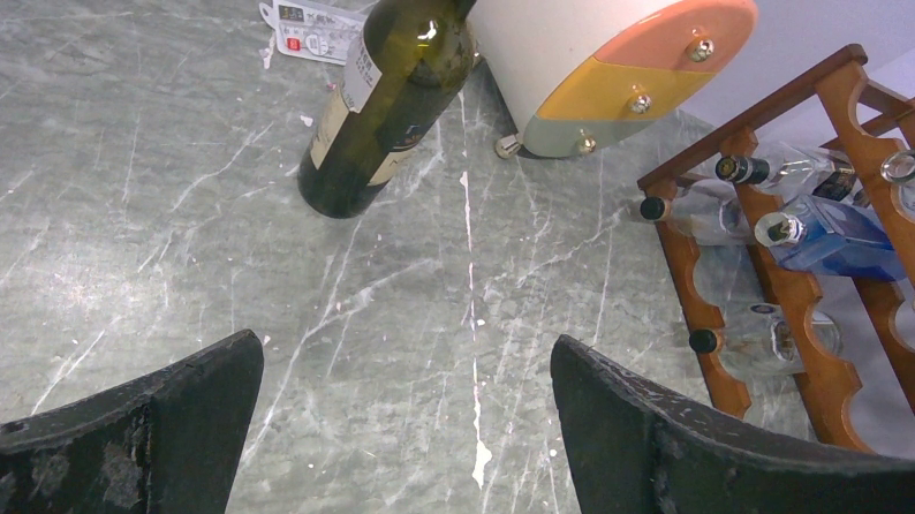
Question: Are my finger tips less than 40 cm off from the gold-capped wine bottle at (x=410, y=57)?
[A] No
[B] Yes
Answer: [B] Yes

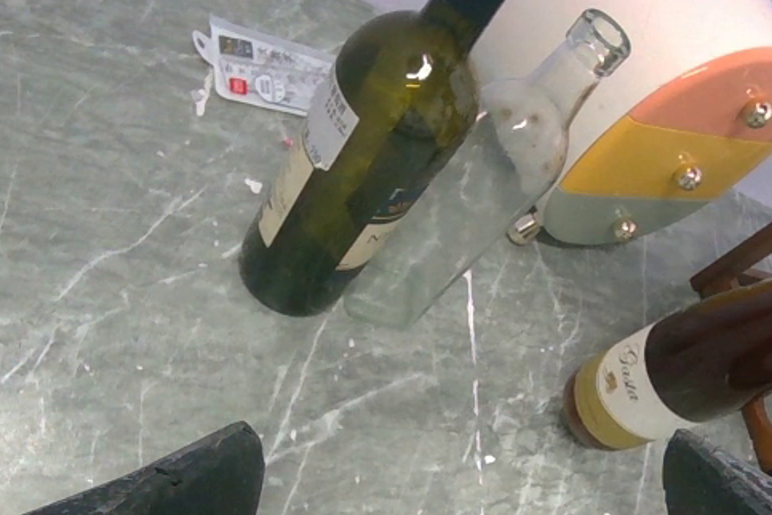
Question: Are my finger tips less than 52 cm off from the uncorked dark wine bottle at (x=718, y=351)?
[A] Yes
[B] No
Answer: [A] Yes

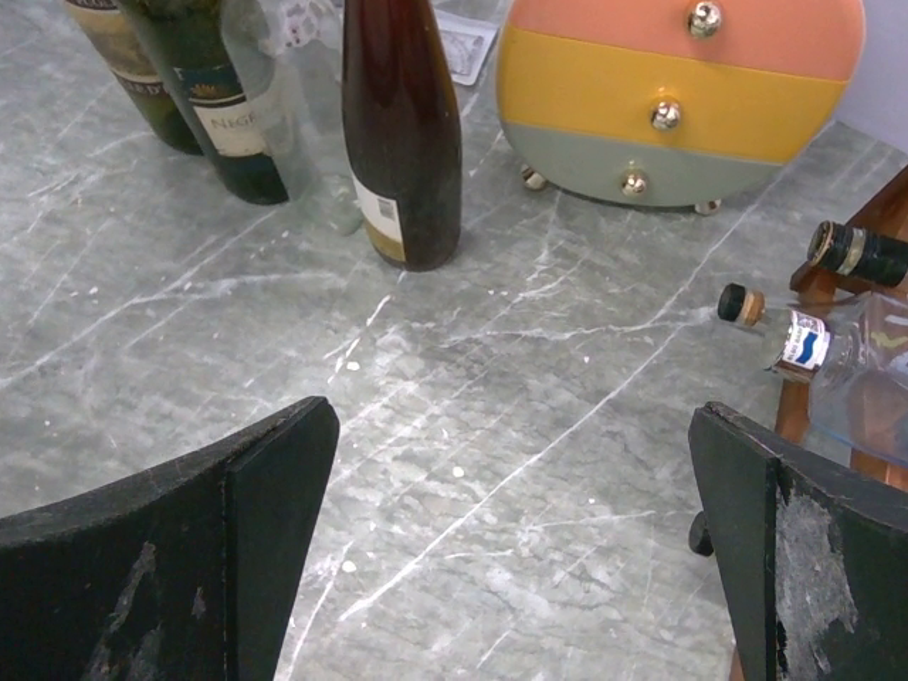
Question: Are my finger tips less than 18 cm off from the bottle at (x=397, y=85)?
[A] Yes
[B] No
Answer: [B] No

